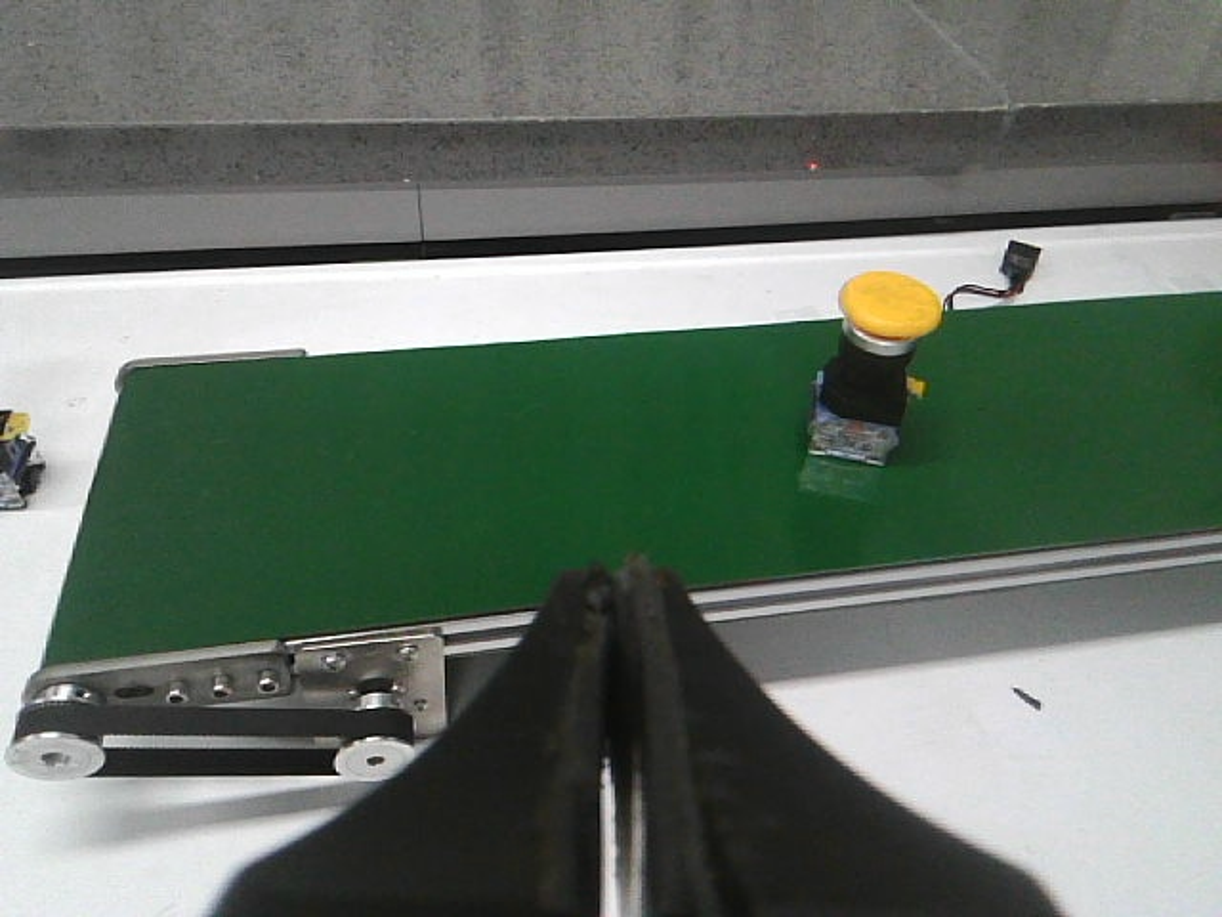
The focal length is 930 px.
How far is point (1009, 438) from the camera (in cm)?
40.3
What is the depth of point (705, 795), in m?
0.07
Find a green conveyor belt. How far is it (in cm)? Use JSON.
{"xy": [277, 497], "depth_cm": 35.9}
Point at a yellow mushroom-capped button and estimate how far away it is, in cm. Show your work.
Location: (888, 304)
Edges: (838, 300), (941, 309)
Apparent size = √((941 - 838)² + (309 - 300)²) = 103 px
True size ≈ 3.7 cm
Distance from the camera = focal length × true size / apparent size = 930 × 3.7 / 103 = 33.4 cm
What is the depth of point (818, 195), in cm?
62.9
